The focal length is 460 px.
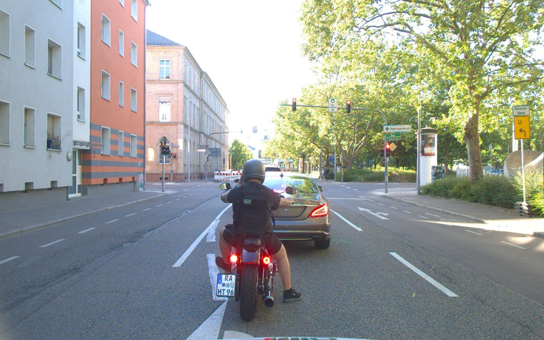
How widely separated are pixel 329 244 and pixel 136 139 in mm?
23309

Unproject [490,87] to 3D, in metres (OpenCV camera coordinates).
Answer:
(10.17, -3.63, 21.75)

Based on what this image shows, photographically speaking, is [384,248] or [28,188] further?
[28,188]

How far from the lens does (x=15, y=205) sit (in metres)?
15.6

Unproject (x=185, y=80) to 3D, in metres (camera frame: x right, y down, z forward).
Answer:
(-10.04, -9.12, 50.34)

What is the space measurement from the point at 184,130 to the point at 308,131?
25.8 metres

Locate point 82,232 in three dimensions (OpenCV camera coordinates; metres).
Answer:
(-4.75, 1.53, 11.20)

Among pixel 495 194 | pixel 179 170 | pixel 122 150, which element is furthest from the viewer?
pixel 179 170

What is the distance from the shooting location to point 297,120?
71.1 m

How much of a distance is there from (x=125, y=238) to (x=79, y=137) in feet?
39.3

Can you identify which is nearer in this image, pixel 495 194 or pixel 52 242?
pixel 52 242

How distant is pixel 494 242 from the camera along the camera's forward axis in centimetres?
1013

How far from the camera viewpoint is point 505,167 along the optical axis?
60.0 ft

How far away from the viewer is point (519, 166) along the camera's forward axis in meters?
18.5

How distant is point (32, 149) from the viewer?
16.3m

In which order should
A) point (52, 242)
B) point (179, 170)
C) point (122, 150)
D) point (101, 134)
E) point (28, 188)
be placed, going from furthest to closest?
point (179, 170) → point (122, 150) → point (101, 134) → point (28, 188) → point (52, 242)

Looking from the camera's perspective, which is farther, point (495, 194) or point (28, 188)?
point (495, 194)

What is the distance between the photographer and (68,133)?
19.2 m

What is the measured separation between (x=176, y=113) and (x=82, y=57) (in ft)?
88.5

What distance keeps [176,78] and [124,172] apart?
76.1ft

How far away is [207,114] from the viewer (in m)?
65.5

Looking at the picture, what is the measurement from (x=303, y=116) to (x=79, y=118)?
51.4 meters

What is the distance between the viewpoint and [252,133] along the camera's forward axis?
2038 inches
